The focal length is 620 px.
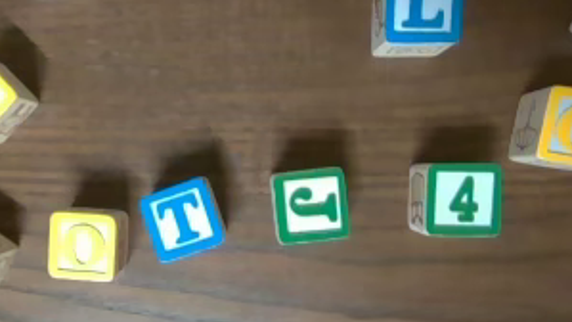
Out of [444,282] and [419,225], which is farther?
[444,282]

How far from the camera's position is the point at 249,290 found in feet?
0.976

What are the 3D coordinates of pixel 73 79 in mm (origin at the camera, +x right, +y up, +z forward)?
(-103, 40, 295)

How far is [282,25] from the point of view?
30.1cm

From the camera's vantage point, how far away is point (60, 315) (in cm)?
29.1

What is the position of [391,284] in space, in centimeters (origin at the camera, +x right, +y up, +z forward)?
(4.8, -5.9, 30.2)

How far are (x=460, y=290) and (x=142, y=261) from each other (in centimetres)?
15.0

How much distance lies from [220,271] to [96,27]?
5.20 inches

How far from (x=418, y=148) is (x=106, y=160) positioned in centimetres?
14.7

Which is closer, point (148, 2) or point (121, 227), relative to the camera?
point (121, 227)

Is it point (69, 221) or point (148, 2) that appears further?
point (148, 2)

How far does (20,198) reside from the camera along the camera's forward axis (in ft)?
0.956

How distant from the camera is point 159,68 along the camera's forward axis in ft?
0.976

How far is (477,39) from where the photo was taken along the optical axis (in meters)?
0.307

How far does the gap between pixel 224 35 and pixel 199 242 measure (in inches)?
3.94

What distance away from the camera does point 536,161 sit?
29.2 cm

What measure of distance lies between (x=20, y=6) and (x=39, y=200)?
0.312ft

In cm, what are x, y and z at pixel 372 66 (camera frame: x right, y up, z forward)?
(3.8, 4.3, 30.4)

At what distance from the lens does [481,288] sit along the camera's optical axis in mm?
304

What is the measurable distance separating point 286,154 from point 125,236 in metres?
0.085

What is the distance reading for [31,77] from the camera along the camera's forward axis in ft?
0.963
